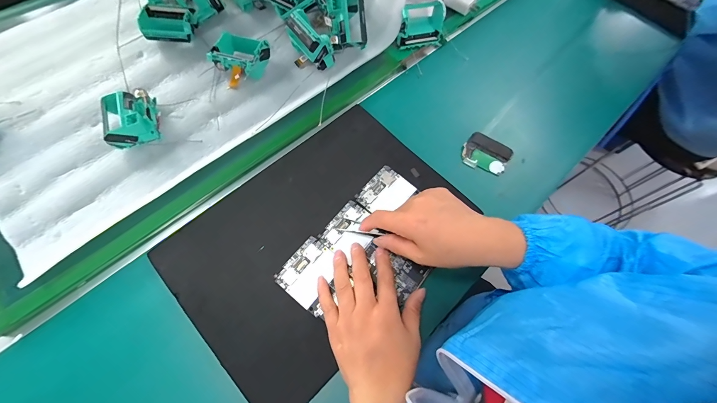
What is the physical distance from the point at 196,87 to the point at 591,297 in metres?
0.53

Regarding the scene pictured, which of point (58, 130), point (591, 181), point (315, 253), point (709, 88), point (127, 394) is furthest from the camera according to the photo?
point (591, 181)

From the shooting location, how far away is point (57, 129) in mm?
408

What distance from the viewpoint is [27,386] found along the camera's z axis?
1.471ft

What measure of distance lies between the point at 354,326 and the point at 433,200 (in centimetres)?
15.1

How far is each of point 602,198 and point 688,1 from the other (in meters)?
0.93

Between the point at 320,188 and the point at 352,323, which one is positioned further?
the point at 320,188

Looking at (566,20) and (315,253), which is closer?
(315,253)

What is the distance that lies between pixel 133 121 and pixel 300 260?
0.27 metres

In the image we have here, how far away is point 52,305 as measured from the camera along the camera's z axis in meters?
0.33

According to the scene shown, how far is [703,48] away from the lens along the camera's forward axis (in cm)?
65.9

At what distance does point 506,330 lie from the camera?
0.25m

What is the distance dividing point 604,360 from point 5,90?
2.481ft

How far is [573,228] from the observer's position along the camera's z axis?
0.32 meters

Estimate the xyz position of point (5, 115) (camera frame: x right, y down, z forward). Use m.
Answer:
(-0.473, -0.115, 0.409)

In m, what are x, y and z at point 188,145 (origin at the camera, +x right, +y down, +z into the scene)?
(-0.225, -0.074, 0.404)

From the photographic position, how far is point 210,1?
49.9cm

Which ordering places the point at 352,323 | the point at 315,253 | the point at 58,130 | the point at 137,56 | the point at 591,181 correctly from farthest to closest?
the point at 591,181 → the point at 137,56 → the point at 58,130 → the point at 315,253 → the point at 352,323

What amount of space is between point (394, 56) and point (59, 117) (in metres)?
0.49

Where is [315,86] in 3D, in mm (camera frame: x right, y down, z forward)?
(-61, -166, 441)

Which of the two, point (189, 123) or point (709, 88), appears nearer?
point (189, 123)

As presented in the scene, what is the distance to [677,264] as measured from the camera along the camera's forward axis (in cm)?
26.6

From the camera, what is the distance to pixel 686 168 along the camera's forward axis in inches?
34.55
